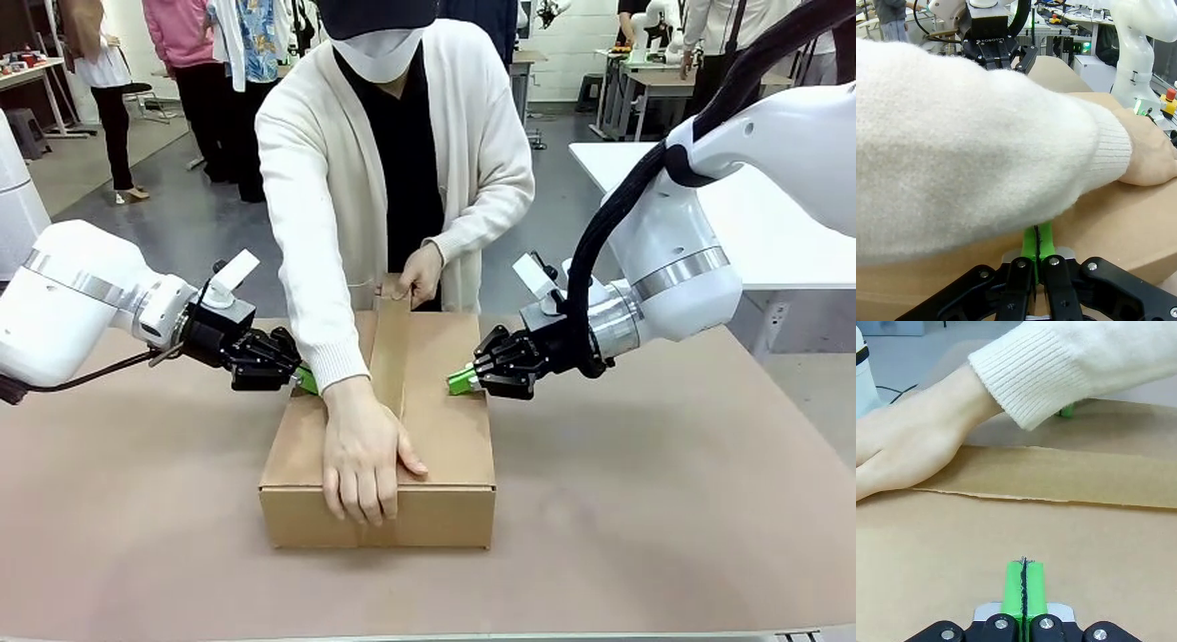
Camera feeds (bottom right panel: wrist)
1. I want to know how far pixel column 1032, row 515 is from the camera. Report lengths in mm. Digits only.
189
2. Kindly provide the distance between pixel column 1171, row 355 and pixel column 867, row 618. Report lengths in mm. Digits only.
244
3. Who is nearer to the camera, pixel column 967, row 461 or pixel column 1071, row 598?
pixel column 1071, row 598
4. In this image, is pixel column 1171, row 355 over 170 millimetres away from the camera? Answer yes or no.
yes
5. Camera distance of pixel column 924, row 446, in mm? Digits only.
211
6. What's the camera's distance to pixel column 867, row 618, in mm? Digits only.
149
